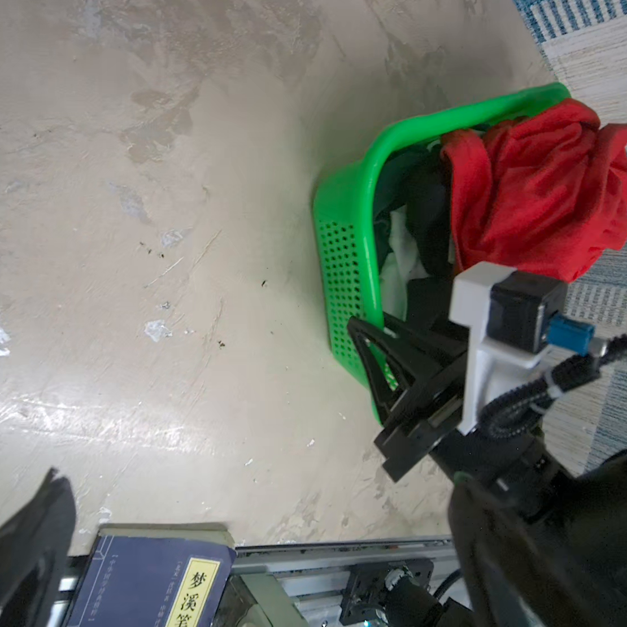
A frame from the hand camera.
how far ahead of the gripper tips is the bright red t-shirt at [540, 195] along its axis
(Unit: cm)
26.5

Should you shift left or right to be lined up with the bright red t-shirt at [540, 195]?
right

